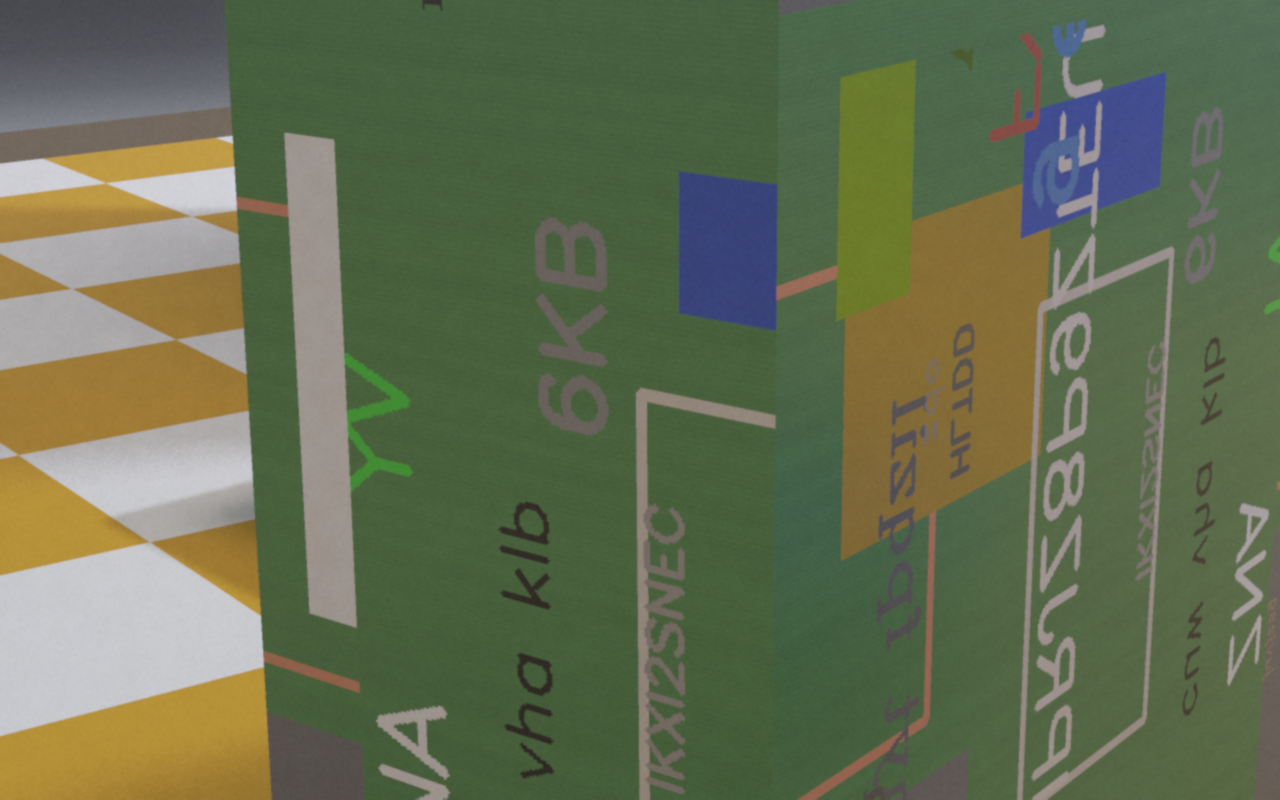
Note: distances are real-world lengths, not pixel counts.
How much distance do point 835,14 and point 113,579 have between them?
22.7 centimetres

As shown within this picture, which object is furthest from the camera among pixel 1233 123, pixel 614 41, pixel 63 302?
pixel 63 302

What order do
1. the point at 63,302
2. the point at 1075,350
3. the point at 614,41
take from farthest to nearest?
the point at 63,302 > the point at 1075,350 > the point at 614,41

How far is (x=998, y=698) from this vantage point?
0.718 feet

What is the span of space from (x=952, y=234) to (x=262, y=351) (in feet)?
0.210

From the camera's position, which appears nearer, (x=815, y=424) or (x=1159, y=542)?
(x=815, y=424)

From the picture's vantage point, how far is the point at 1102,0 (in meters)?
0.212

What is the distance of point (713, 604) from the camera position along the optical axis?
0.614 feet

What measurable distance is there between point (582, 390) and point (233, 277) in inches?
15.45

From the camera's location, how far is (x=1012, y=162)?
203mm

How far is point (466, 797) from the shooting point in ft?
0.690

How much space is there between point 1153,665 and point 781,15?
10.6 cm

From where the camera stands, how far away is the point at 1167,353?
9.34 inches

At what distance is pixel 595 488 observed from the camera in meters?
0.192

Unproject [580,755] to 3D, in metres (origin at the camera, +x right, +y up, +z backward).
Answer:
(-0.005, -0.031, -0.200)

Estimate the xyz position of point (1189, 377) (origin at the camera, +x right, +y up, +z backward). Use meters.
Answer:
(0.058, 0.002, -0.243)

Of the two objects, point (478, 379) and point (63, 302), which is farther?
point (63, 302)

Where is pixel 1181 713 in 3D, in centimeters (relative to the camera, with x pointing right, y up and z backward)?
(6.0, -3.5, -25.7)

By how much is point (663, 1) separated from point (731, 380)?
0.097 feet

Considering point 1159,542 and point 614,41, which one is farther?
point 1159,542

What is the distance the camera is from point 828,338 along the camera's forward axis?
183 millimetres

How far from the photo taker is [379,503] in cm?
20.8

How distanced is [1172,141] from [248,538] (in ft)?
0.674
